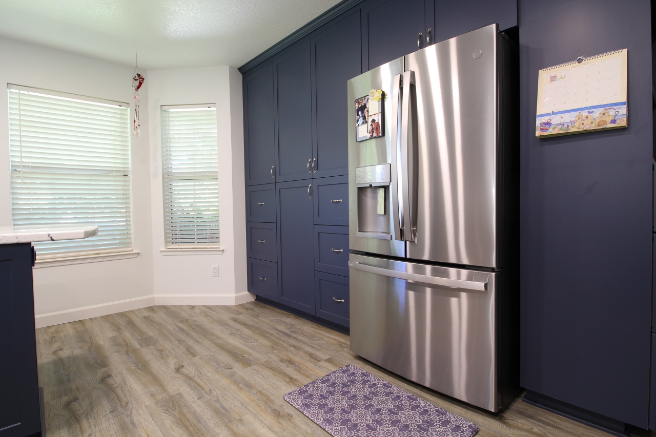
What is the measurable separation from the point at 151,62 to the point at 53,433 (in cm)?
312

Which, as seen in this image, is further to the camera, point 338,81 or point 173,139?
point 173,139

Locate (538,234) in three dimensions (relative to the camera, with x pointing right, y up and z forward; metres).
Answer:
(0.96, -0.08, 1.53)

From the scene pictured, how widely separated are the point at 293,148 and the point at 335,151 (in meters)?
0.56

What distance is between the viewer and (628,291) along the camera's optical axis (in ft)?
4.29

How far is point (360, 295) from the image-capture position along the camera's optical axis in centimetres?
204

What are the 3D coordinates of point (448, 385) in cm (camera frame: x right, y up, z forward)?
(57, -80, 159)

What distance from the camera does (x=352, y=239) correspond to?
208 cm

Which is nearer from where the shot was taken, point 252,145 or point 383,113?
point 383,113

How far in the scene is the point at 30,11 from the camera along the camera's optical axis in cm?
237

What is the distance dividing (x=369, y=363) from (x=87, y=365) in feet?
5.87

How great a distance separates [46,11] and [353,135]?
238 cm

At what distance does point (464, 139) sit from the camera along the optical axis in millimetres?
1520

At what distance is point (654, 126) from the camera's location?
1.32m

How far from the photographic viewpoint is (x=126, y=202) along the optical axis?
3354 millimetres

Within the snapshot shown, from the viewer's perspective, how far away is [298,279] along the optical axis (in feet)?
9.59

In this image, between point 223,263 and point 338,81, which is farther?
point 223,263

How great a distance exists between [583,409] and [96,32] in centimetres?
395

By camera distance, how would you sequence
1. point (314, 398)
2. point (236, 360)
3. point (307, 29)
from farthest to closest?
point (307, 29) > point (236, 360) > point (314, 398)

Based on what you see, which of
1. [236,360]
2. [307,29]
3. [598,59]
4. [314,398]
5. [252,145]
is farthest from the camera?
[252,145]

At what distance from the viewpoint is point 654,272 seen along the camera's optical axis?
1.25 meters

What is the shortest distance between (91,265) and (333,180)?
2.46 meters

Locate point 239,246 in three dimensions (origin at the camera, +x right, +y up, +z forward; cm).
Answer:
(-93, -29, 351)
